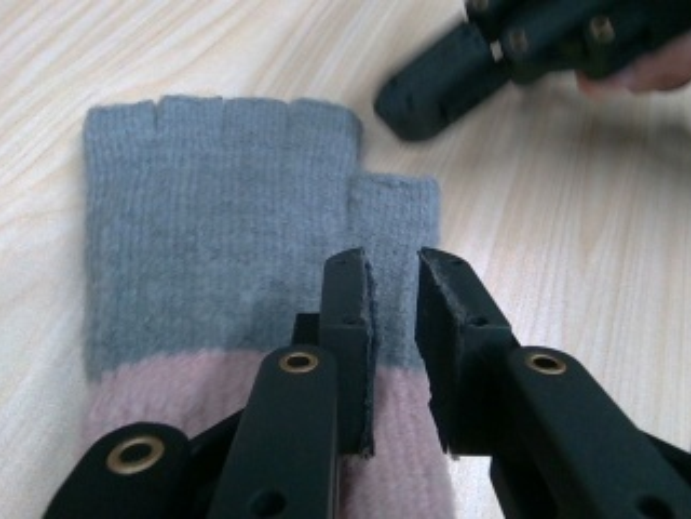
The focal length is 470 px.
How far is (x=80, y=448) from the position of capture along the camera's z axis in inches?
4.86

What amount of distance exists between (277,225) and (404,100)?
5.9cm

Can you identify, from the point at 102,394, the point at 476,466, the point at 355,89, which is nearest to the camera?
the point at 102,394

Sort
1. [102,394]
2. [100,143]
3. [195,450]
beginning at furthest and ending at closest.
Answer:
[100,143]
[102,394]
[195,450]

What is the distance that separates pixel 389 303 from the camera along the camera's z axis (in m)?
0.157

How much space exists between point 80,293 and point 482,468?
0.434 feet

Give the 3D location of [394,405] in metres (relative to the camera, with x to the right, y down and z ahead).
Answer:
(0.014, 0.041, 0.131)

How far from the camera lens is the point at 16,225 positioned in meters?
0.149

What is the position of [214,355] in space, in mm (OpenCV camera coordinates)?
(-36, 26, 129)

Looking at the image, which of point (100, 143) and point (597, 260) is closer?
point (100, 143)

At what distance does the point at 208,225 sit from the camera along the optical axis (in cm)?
15.5

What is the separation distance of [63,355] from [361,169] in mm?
120

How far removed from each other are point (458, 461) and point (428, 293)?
0.237ft

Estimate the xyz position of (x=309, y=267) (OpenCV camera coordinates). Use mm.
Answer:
(-12, 3, 159)

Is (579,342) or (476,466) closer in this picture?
(476,466)

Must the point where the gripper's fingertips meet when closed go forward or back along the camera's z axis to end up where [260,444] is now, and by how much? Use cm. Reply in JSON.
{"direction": "back", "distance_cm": 5.8}

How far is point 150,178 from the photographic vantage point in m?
0.160

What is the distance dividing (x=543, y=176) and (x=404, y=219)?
0.270 ft

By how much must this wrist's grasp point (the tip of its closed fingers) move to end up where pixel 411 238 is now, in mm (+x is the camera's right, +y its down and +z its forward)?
(13, -15, 58)

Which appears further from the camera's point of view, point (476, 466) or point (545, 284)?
point (545, 284)

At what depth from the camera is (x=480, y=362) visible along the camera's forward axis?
0.076 metres

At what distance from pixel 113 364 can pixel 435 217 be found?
0.120 metres

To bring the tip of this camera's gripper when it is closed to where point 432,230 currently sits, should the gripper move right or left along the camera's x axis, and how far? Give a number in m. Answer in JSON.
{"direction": "right", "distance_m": 0.022}

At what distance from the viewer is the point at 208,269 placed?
145 millimetres

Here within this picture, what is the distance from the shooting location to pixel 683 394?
0.175 metres

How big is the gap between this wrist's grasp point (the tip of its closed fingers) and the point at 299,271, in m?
0.050

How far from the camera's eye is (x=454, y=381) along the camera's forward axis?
0.077 meters
